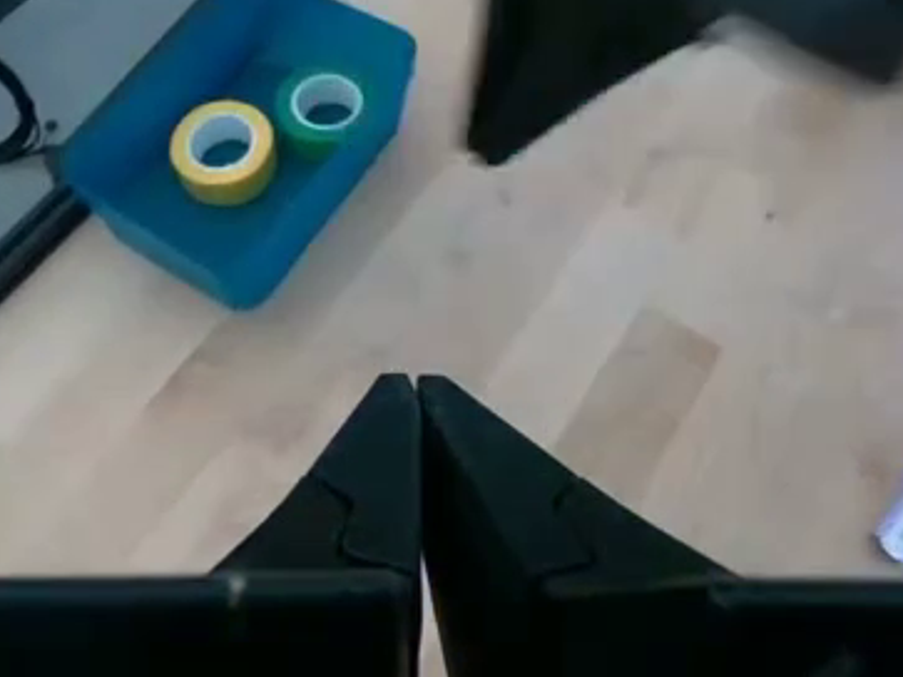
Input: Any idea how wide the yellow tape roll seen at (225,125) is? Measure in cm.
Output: approx. 6.3 centimeters
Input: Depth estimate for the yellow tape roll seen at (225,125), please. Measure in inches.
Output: approx. 19.6 inches
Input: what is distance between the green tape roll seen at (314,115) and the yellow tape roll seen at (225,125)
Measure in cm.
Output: approx. 5.7 centimeters
